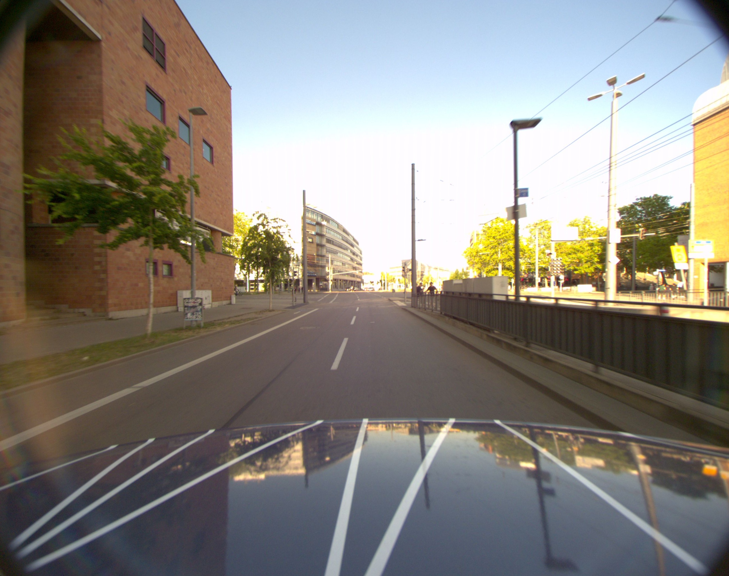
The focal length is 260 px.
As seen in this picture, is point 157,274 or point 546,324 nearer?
point 546,324

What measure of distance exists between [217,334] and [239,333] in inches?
30.6

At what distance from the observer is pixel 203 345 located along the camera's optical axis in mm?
8143

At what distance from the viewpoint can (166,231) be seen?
844 centimetres

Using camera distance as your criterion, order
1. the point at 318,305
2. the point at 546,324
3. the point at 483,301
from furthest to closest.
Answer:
the point at 318,305 → the point at 483,301 → the point at 546,324

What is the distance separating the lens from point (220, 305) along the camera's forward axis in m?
21.7

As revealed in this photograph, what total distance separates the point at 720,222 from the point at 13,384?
1923 inches

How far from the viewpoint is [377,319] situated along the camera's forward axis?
1273 centimetres

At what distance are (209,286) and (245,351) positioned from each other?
15.9 metres

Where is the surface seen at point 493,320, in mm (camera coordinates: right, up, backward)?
(3005, -705, -6026)

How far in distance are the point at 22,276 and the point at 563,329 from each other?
55.5 ft

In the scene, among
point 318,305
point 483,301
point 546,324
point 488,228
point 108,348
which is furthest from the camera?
point 488,228

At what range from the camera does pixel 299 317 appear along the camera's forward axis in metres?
14.9

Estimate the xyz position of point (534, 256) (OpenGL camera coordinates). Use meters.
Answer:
(44.21, 8.87, -67.11)

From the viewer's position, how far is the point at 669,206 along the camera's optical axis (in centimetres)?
4903

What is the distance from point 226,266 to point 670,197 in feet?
248

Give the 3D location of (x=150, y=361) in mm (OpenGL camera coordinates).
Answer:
(-5371, -1756, -6392)

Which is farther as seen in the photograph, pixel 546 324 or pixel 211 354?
pixel 211 354

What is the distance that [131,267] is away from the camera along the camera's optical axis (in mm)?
13324

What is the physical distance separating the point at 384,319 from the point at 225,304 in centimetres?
1645

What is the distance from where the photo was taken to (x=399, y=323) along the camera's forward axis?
36.9 feet

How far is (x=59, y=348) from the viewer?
7242 millimetres

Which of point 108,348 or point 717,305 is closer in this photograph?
point 108,348
